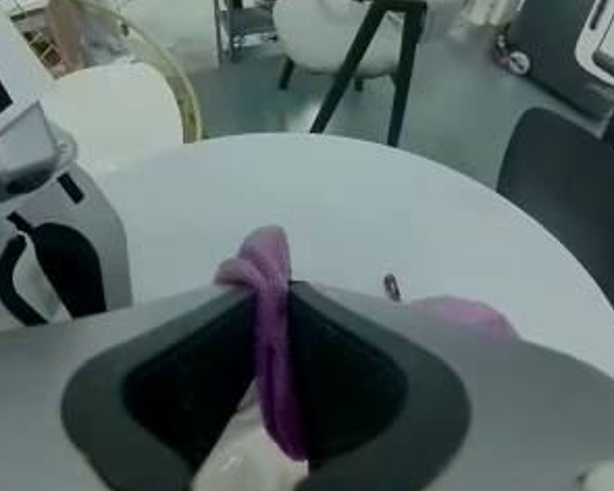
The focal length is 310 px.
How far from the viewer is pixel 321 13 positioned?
0.762 m

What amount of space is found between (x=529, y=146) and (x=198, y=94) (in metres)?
1.241

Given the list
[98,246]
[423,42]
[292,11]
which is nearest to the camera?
[98,246]

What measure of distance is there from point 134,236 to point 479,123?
1.533 m

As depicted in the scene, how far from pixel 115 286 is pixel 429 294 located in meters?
0.190

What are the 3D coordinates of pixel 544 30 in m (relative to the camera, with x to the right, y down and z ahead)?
(1.339, -1.019, 1.236)

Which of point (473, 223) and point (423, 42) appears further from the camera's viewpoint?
point (423, 42)

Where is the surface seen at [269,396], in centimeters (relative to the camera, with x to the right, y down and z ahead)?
(-1.3, 5.7, 12.2)

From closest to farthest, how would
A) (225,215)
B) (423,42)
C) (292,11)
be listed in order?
(225,215) → (423,42) → (292,11)

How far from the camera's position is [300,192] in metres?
0.241

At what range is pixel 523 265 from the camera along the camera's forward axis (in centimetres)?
22.6

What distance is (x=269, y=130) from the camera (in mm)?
1162

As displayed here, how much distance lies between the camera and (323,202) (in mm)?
238

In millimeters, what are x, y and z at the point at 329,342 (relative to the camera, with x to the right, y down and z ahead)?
(7, 28, 97)

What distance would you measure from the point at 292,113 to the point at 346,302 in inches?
48.53

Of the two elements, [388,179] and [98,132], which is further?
[98,132]

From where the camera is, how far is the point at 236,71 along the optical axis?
1301 mm

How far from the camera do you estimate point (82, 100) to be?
1.634ft

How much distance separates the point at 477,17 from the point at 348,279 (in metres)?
2.603

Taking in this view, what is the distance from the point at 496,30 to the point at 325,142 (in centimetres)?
243.3

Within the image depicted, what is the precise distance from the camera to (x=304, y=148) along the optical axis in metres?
0.257

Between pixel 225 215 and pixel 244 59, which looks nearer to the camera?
pixel 225 215

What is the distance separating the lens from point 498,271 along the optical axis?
0.224 meters
